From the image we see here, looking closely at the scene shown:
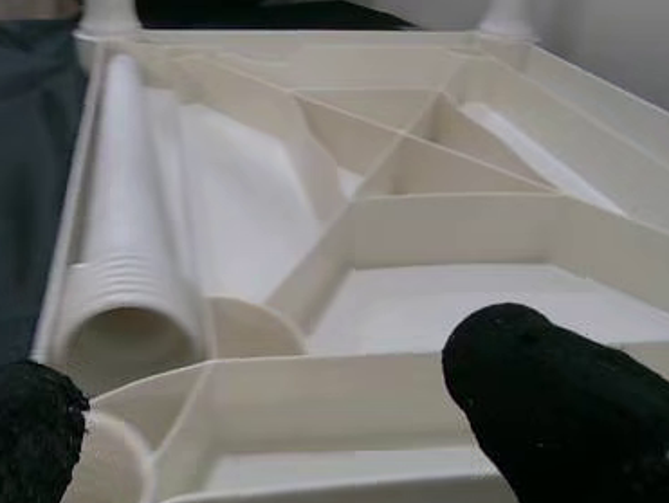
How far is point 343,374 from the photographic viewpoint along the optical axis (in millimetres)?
211

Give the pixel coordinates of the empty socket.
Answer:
(87, 496)

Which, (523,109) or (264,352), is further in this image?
(523,109)

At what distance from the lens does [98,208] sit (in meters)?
0.269

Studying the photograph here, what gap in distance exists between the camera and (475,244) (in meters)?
0.336

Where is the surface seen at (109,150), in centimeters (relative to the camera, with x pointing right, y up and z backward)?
(-10.3, 4.7, -33.4)

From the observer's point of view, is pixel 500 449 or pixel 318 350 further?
pixel 318 350

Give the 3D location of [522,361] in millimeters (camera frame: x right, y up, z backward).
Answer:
(23, -13, -92)

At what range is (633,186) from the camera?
1.341 feet

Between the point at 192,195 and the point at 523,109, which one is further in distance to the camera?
the point at 523,109

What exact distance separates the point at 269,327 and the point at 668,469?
0.173 metres

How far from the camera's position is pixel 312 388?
210mm

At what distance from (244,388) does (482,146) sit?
0.266 m

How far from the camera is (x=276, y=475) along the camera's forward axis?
0.654 ft

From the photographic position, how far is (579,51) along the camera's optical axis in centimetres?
65.2

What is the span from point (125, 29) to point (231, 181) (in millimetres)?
242

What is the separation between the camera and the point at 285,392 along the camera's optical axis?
208 millimetres
